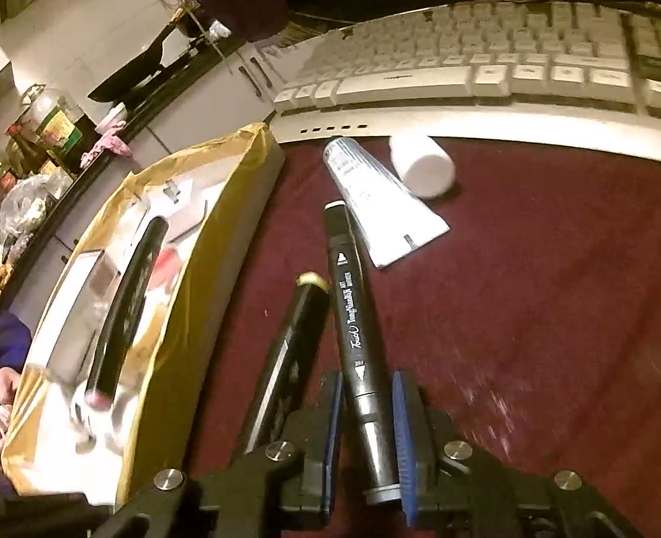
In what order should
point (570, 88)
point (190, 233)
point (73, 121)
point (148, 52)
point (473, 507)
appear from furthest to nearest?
1. point (148, 52)
2. point (73, 121)
3. point (190, 233)
4. point (570, 88)
5. point (473, 507)

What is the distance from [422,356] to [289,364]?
5.2 cm

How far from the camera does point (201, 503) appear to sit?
6.4cm

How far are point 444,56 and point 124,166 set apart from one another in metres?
0.891

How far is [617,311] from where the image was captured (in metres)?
0.099

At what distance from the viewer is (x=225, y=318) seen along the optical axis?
0.196m

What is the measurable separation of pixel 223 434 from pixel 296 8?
0.390m

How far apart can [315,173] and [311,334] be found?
0.425ft

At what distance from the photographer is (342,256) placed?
16.0 centimetres

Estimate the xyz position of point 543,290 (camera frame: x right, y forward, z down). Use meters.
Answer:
(0.079, 0.120, 0.007)

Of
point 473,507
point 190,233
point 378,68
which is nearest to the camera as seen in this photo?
point 473,507

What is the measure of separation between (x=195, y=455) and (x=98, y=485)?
9.2 cm

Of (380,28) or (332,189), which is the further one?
(380,28)

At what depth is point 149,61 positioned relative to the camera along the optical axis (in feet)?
3.284

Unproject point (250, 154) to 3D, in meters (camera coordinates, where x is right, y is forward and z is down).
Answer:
(-0.054, 0.234, -0.077)

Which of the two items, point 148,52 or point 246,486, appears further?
point 148,52

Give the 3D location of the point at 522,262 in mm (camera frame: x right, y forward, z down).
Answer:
(76, 131, -3)

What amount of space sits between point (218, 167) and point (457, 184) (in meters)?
0.203

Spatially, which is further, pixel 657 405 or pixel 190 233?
pixel 190 233

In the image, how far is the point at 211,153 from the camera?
0.936 feet

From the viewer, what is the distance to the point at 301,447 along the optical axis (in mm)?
81

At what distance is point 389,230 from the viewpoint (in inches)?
6.67

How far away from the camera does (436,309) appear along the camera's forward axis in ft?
0.454
